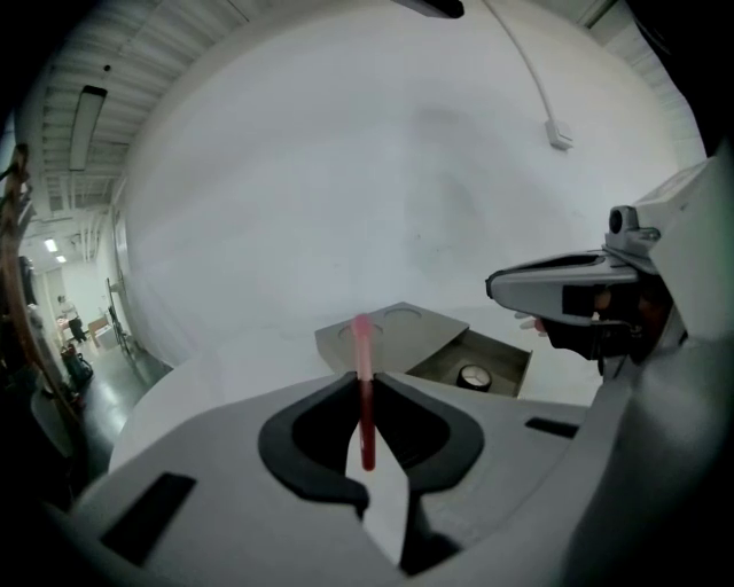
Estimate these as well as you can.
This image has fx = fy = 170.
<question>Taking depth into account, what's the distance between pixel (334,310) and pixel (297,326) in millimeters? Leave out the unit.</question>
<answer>157</answer>
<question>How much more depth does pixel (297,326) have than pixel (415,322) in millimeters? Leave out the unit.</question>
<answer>240</answer>
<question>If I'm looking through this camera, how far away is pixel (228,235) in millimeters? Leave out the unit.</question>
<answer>541</answer>
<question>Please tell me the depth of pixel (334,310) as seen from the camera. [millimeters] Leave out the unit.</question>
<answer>532</answer>
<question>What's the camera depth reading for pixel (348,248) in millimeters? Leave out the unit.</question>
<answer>483</answer>
